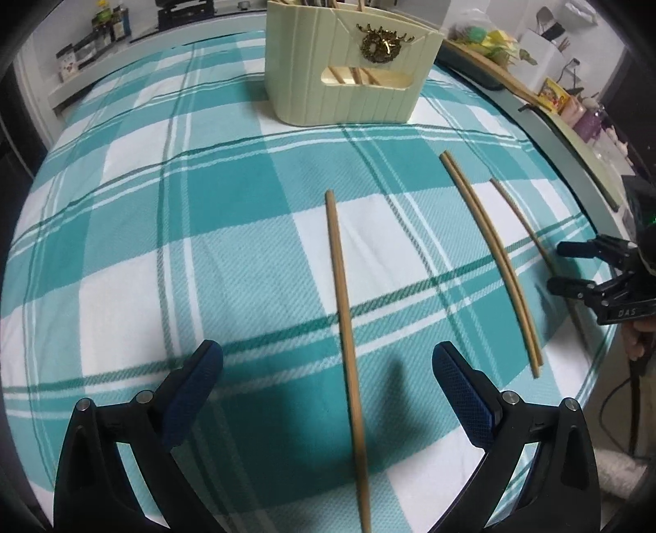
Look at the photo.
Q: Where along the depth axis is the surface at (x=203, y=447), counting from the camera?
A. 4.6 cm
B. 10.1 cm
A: B. 10.1 cm
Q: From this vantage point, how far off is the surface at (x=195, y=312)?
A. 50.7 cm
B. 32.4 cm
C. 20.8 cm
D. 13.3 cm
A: D. 13.3 cm
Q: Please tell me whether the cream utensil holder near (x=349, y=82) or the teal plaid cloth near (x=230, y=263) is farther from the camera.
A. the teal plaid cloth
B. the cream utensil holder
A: B. the cream utensil holder
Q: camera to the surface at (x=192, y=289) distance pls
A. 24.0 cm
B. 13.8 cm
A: B. 13.8 cm
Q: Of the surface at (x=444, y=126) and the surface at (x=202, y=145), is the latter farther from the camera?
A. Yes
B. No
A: B. No
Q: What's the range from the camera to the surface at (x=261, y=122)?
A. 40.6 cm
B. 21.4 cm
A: B. 21.4 cm
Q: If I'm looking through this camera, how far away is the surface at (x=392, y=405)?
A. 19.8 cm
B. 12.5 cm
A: B. 12.5 cm
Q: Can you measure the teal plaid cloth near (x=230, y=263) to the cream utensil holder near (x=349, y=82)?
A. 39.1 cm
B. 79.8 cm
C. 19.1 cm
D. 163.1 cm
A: C. 19.1 cm
